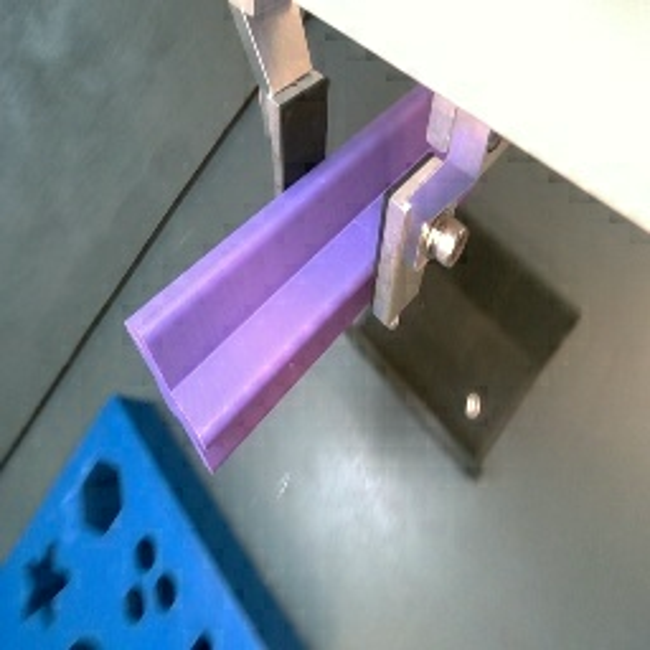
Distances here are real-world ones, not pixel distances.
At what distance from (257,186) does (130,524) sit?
0.244 metres

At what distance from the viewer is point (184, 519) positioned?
28.7 cm

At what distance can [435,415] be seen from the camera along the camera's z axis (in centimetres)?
28.9

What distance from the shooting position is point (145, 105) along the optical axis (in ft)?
1.215

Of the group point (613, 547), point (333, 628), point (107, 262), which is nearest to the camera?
point (613, 547)

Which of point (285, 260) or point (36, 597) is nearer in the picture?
point (285, 260)

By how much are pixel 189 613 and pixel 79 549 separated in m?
0.105

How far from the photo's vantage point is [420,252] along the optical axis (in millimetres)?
112

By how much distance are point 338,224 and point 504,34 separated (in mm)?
82

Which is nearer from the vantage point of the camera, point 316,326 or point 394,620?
point 316,326

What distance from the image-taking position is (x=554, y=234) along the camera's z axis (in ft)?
0.969

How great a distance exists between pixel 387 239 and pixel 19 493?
45.4cm

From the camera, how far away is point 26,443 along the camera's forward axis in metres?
0.409

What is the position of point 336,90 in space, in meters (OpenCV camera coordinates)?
(0.018, -0.170, 0.377)

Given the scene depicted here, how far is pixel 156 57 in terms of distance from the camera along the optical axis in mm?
363

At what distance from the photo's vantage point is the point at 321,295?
0.419ft

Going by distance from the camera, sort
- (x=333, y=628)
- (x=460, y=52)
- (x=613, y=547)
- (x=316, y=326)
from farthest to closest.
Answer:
(x=333, y=628) → (x=613, y=547) → (x=316, y=326) → (x=460, y=52)

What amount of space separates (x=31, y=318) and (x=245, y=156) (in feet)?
0.788

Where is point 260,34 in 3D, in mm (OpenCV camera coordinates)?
(-18, -68, 122)

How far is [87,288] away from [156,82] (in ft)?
0.540

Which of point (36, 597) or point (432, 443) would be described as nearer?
point (432, 443)

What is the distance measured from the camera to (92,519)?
1.048 feet

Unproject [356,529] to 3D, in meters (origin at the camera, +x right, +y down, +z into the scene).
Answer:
(0.030, 0.114, 0.299)
